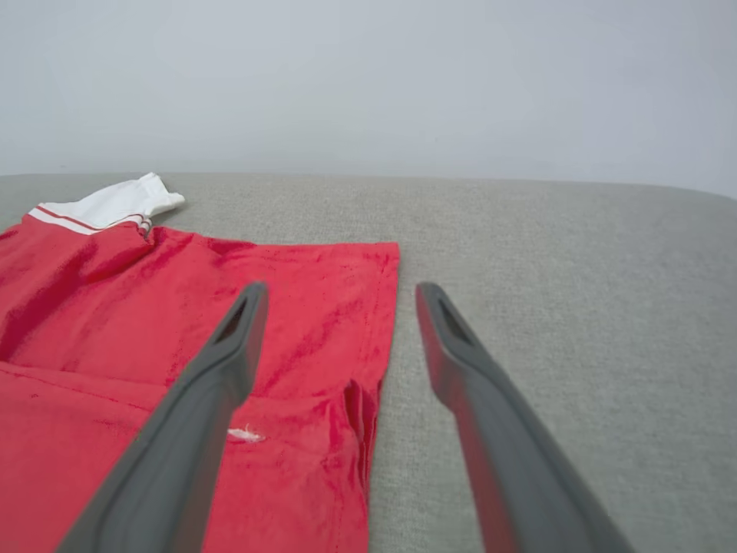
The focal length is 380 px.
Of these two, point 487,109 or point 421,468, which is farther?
point 487,109

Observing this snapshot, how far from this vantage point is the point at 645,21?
1.390ft

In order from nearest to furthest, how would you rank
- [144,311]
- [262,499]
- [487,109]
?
1. [262,499]
2. [144,311]
3. [487,109]

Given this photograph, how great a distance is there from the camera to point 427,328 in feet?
0.312

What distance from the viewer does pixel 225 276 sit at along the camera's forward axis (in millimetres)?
274

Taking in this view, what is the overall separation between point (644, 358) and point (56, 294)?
39.1cm

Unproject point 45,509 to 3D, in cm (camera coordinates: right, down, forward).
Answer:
(-15.7, 11.4, 16.6)

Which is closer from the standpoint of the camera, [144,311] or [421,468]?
[421,468]

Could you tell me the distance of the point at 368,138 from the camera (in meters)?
0.549

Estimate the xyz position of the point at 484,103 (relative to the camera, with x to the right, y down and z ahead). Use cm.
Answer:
(15.0, -22.6, 50.0)

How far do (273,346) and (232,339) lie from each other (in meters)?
0.153

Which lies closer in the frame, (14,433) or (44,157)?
(14,433)

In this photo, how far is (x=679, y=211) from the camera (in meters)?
0.356

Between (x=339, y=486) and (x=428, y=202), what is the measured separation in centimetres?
26.7

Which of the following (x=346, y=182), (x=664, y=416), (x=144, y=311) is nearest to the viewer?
(x=664, y=416)

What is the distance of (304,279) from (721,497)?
0.823 feet

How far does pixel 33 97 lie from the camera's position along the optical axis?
57.6cm

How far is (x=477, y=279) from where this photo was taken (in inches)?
10.92

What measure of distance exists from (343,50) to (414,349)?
1.373 ft

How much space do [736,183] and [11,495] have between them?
2.624 feet

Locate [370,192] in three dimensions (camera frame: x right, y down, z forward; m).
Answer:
(0.001, -0.087, 0.389)

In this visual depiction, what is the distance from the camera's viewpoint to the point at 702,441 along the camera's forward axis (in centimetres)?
19.6

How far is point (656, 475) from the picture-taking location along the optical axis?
184 millimetres
